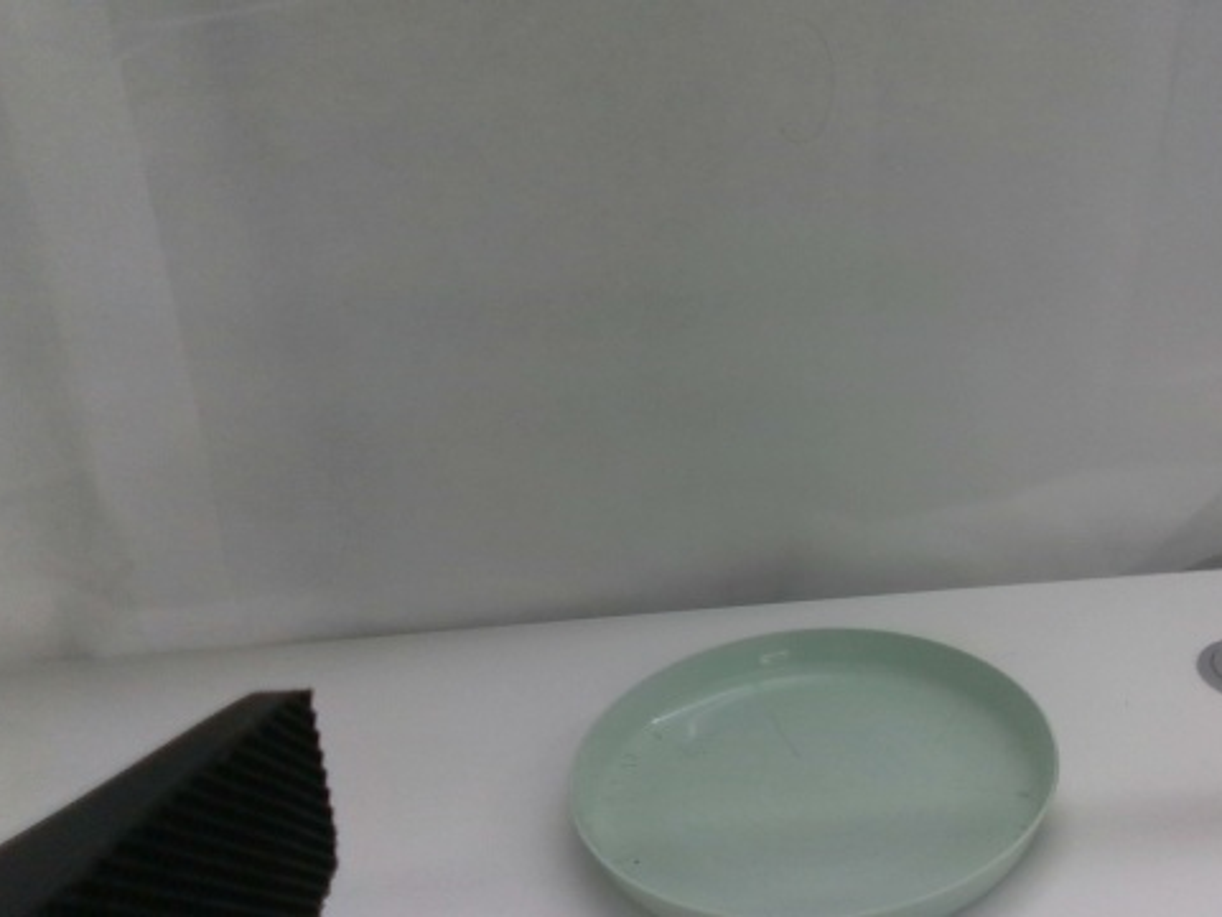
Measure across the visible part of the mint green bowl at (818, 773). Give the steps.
Real size ≈ 18.4 cm
Edge pixels: (574, 773), (1055, 773)
Size in the image = 1055 − 574 = 481 px
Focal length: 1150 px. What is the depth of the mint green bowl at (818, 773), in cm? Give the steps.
Depth = focal length × real size / size in the image = 1150 × 18.4 / 481 = 44.0 cm
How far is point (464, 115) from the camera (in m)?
0.533
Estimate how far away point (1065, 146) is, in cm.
56.1
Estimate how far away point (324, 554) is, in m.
0.602
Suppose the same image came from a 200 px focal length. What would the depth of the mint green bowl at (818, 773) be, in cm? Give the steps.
Depth = focal length × real size / size in the image = 200 × 18.4 / 481 = 7.7 cm
